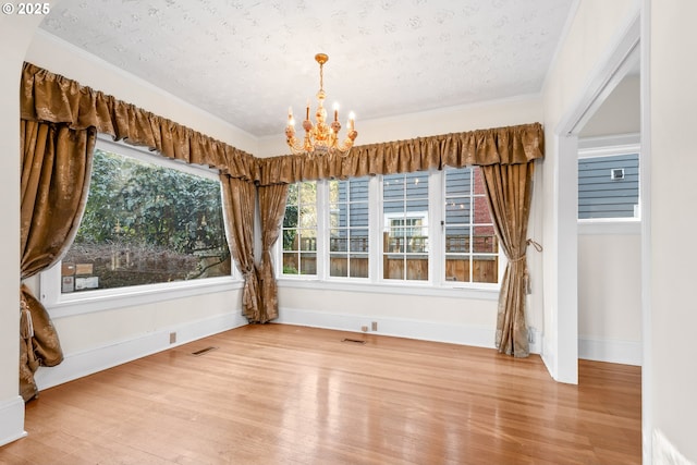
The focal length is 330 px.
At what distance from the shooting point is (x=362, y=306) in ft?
14.5

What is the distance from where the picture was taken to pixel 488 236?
3889 mm

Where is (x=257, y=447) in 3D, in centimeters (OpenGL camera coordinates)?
(-54, -128, -195)

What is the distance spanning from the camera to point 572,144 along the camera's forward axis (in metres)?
2.86

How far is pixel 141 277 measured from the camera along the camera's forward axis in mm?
3539

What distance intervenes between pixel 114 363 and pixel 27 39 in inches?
107

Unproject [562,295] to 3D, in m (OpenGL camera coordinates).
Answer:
(1.86, -0.55, -2.84)

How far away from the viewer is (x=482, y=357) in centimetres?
344

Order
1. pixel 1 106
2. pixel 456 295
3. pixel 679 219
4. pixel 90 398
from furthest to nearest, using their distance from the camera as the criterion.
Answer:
pixel 456 295, pixel 90 398, pixel 1 106, pixel 679 219

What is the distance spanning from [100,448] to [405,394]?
2.03m

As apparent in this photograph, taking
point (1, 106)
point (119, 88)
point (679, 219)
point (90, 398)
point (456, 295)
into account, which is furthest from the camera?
point (456, 295)

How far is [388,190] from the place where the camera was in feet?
14.3

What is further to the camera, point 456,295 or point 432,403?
point 456,295

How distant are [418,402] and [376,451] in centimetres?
68

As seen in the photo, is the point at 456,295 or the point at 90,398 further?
the point at 456,295

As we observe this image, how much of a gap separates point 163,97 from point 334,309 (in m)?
3.30

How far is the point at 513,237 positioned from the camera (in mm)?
3557

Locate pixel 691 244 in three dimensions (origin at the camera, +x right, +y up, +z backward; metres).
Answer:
(1.03, -0.04, -0.98)

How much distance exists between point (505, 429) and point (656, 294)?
1.41m

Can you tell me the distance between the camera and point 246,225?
185 inches

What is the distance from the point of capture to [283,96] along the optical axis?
3.65 m

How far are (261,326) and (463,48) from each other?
4.13 m

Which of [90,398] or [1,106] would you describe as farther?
[90,398]
